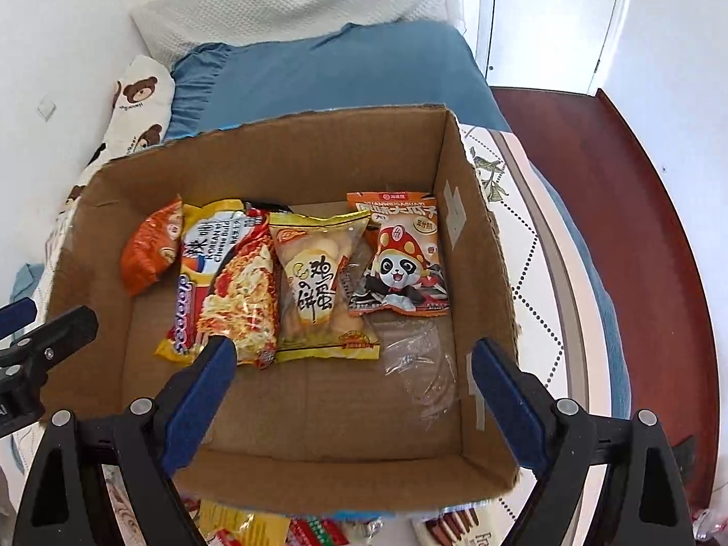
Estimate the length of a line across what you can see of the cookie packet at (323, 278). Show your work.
Real size ≈ 11.1 cm
Edges: (321, 218), (327, 356)
Size in pixels = √((327 - 321)² + (356 - 218)²) = 138 px
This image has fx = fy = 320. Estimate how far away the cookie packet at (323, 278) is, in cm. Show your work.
Distance = focal length × real size / size in pixels = 320 × 11.1 / 138 = 25.7 cm
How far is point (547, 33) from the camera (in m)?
1.199
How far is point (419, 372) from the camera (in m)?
0.227
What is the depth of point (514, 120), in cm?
140.8
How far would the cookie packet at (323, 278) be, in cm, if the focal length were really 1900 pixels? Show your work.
Distance = focal length × real size / size in pixels = 1900 × 11.1 / 138 = 152.8 cm
